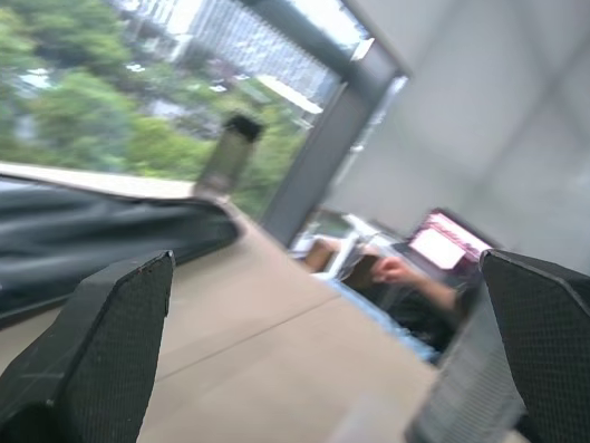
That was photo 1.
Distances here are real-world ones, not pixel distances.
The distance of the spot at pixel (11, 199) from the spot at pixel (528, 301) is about 38.4 cm.
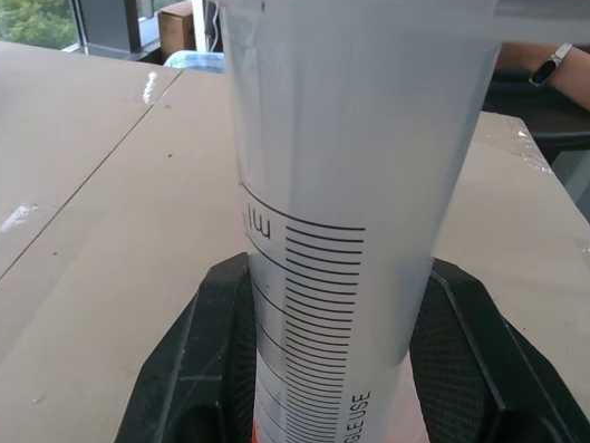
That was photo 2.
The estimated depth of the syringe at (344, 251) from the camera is 6.4 cm.
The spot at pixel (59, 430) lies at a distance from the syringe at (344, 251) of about 13.7 cm.
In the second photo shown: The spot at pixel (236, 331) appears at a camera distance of 6.9 cm.
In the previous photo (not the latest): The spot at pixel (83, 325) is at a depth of 6.3 cm.
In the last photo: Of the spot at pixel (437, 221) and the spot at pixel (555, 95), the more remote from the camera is the spot at pixel (555, 95).
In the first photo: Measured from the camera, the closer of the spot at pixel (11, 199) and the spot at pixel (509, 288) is the spot at pixel (509, 288).
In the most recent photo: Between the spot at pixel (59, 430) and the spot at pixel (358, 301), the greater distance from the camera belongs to the spot at pixel (59, 430).
